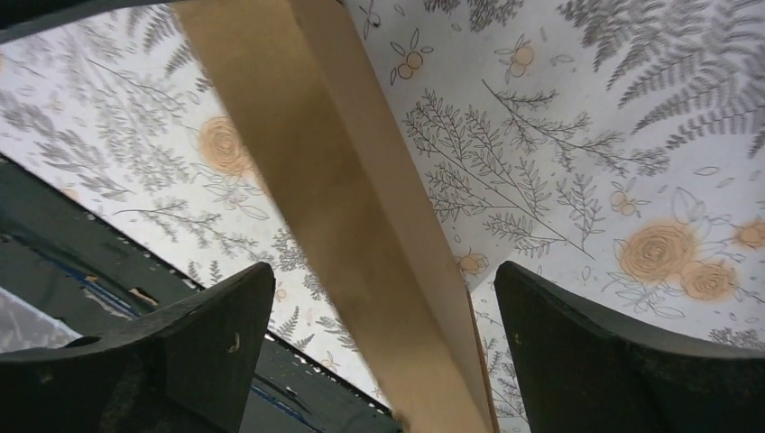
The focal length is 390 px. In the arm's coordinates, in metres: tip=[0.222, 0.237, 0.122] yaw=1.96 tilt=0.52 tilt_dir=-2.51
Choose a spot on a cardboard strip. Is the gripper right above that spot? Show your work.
Cardboard strip: pixel (299, 89)
Spot straight below the gripper: (384, 268)
Error right in the image ≈ -0.020 m
Error up in the image ≈ 0.065 m
Image right, in the arm's axes = (cos(yaw), sin(yaw)) = (cos(1.96), sin(1.96)) = (-0.379, 0.925)
Image up, in the arm's axes = (-sin(yaw), cos(yaw)) = (-0.925, -0.379)
Move = error right · image right + error up · image up = -0.020 · (-0.379, 0.925) + 0.065 · (-0.925, -0.379) = (-0.053, -0.043) m
Goal = tip + move = (0.222, 0.237) + (-0.053, -0.043) = (0.169, 0.194) m
Length of the move = √((-0.053)² + (-0.043)²) = 0.068 m
Lined up (within 0.02 m)? 0.068 ≥ 0.02, so no
